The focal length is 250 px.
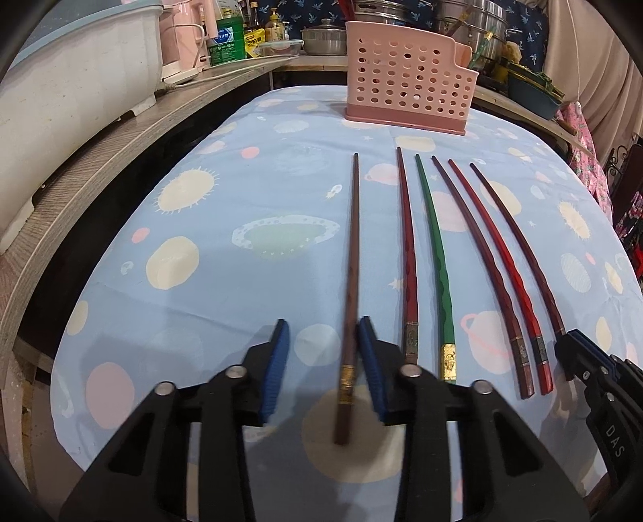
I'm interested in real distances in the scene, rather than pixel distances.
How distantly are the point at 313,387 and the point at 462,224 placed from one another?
15.9cm

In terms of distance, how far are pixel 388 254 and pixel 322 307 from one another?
0.06 m

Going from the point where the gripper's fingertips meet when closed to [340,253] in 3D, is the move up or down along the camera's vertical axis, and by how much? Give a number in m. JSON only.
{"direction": "up", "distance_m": 0.039}

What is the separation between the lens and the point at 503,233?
0.545 ft

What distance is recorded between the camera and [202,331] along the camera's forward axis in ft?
0.41

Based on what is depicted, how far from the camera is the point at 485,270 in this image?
0.477 feet

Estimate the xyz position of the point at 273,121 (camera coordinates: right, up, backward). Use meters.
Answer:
(-0.067, 0.193, -0.299)

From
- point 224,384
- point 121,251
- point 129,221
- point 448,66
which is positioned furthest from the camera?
point 448,66

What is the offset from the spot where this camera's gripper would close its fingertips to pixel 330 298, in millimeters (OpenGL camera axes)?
(5, 13, -7)

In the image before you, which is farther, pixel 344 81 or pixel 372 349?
pixel 344 81

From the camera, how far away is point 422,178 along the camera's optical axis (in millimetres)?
205

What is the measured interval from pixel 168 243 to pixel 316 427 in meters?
0.16

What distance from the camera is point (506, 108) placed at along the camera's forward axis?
1.450ft

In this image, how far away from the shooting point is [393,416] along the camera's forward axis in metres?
0.06

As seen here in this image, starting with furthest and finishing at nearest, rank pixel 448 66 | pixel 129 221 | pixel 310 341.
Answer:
pixel 448 66 → pixel 129 221 → pixel 310 341

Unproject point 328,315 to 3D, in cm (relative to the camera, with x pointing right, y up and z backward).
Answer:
(0.3, -3.0, -13.2)

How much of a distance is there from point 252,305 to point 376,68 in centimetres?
30.2

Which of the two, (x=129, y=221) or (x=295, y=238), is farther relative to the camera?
(x=129, y=221)

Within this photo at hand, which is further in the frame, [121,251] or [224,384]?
[121,251]

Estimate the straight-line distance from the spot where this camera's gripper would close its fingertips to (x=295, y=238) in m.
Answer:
0.06

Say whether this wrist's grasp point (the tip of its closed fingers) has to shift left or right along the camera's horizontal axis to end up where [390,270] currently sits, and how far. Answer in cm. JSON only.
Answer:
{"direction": "right", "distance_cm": 4.2}

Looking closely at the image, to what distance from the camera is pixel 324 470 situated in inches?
3.22

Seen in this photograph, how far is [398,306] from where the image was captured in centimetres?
13.3

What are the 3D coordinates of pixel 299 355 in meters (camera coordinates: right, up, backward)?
(-0.011, -0.048, -0.118)

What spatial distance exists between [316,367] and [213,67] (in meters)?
0.73

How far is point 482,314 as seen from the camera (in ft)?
0.41

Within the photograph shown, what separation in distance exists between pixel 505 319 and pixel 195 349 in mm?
186
